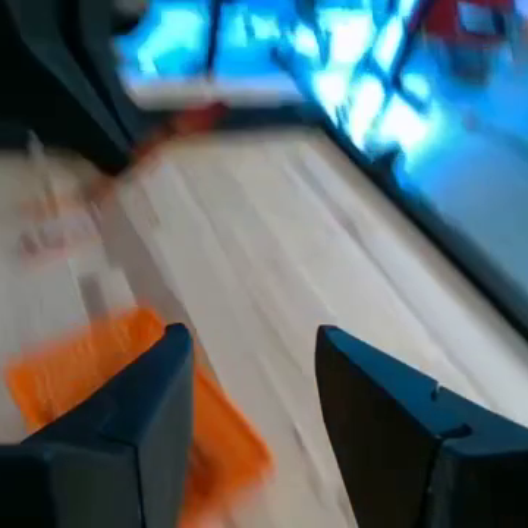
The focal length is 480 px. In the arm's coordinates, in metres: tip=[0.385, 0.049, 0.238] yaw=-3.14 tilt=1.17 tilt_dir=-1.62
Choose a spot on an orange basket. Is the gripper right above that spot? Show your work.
Orange basket: at (85, 364)
Going straight down, the gripper lands: below the image
Gap right in the image ~ -0.083 m
Gap up in the image ~ 0.137 m
Image right, in the arm's axes = (cos(yaw), sin(yaw)) = (cos(-3.14), sin(-3.14)) = (-1.000, -0.002)
Image up, in the arm's axes = (-sin(yaw), cos(yaw)) = (0.002, -1.000)
Move = gap right * image right + gap up * image up = -0.083 * (-1.000, -0.002) + 0.137 * (0.002, -1.000) = (0.083, -0.137) m
Target = tip + move = (0.385, 0.049) + (0.083, -0.137) = (0.468, -0.088) m
Distance to move = sqrt(0.083**2 + (-0.137)**2) = 0.160 m
Lined up (within 0.02 m)? 0.160 >= 0.02, so no
